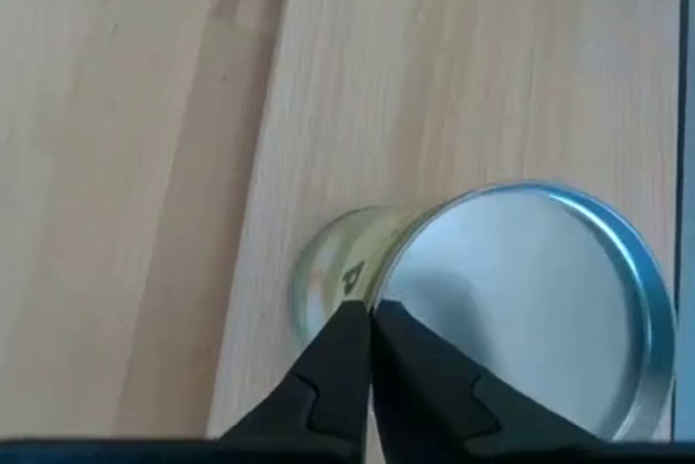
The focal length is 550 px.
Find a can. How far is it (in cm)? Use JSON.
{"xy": [515, 265], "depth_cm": 12.1}
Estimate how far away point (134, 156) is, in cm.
23.9
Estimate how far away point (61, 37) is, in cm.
24.0
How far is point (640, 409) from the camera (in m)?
0.125
